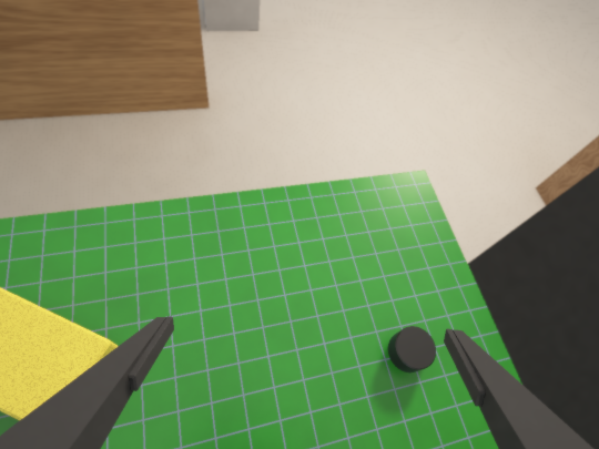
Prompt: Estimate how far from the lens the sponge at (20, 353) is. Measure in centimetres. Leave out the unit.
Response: 25.8

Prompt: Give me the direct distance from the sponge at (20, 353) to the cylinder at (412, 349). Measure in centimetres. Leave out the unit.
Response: 28.7

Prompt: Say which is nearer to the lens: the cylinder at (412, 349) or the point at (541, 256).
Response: cylinder at (412, 349)

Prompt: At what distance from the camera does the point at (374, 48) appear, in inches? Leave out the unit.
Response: 73.3

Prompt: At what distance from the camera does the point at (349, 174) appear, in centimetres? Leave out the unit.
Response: 146.2

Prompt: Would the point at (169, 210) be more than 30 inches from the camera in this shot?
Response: No

